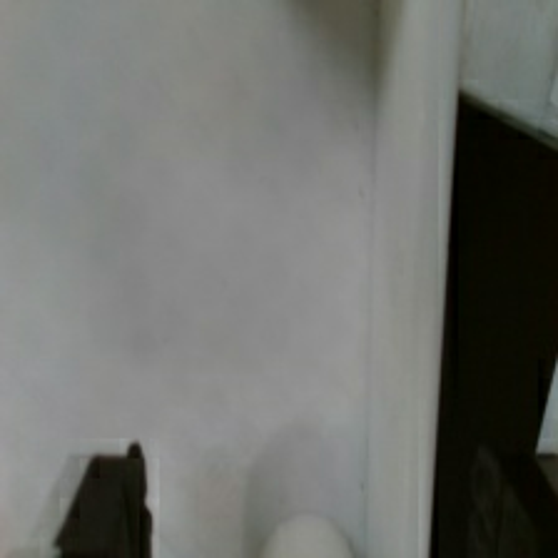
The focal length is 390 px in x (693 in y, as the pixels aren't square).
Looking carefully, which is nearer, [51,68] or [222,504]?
[51,68]

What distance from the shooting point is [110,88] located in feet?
0.30

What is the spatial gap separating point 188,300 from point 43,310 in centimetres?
3.5

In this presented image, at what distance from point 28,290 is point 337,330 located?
78 millimetres

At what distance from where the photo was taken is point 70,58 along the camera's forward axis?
89mm

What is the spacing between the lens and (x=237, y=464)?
0.366 feet

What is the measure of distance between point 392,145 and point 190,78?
1.92 inches

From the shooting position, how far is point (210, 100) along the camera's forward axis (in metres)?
0.09

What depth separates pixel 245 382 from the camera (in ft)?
0.35

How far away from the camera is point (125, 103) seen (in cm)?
9.1

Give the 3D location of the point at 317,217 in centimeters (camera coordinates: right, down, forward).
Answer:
(0.9, -0.8, 10.1)

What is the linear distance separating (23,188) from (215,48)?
4.9 cm

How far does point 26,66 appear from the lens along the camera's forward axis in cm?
8.8

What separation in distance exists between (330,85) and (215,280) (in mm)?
40

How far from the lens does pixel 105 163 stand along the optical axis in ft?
0.31

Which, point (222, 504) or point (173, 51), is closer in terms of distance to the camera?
point (173, 51)

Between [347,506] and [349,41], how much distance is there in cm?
7.4

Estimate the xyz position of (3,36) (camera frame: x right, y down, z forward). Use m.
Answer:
(-0.061, -0.029, 0.086)

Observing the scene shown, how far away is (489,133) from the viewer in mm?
104

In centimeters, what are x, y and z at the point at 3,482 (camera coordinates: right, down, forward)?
(-7.5, 3.1, 10.5)
